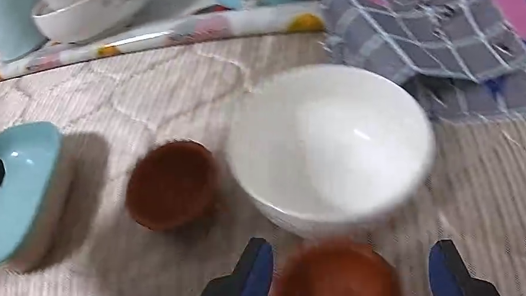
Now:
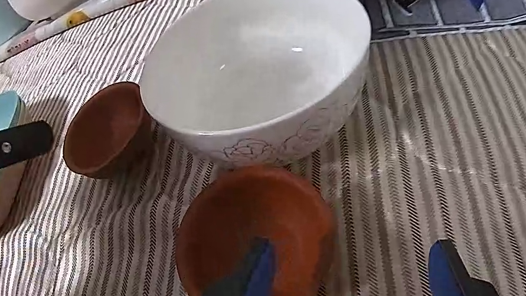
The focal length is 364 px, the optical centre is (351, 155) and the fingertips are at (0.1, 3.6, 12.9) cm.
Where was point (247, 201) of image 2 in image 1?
[325, 273]
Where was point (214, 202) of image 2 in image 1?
[295, 273]
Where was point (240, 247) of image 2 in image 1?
out of view
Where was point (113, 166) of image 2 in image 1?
[186, 226]
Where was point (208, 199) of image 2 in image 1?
[289, 270]
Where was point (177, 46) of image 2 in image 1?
[254, 122]
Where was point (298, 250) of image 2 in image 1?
out of view
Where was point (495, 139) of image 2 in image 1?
[508, 216]
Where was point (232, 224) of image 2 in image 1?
[312, 294]
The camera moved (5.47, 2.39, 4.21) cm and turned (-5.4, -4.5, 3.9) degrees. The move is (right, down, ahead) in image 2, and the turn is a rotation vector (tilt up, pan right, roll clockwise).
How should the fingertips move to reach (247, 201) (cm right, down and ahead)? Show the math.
In image 1: (325, 273)
Lens distortion: small
Corrected for the turn = (325, 273) rotated by (5.4, 4.5, -3.9) degrees = (361, 236)
Shift in x = 361 - 247 = 114 px
Pixels from centre = 361 - 351 = 10 px
Depth = (focal length · move right - pixels from centre · move ahead) / shift = (364 · 5.47 - 10 · 4.21) / 114 = (1991.08 - 42.1) / 114 = 1948.98 / 114 = 17.1 cm
Right of the camera ≈ -5.1 cm
Down from the camera ≈ 2.2 cm
Offset = (right, down, depth) - fingertips = (-5.1, 2.2, 17.1) - (0.1, 3.6, 12.9) = (-5.2, -1.4, 4.2) cm
Between the fingers? no
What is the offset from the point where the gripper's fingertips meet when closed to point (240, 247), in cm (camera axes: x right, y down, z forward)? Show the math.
In image 1: out of view, so can't triangulate
Depth ≈ 16.5 cm
Right of the camera ≈ -5.3 cm
Down from the camera ≈ 4.5 cm
Offset = (right, down, depth) - fingertips = (-5.3, 4.5, 16.5) - (0.1, 3.6, 12.9) = (-5.4, 0.9, 3.6) cm
Between the fingers? no
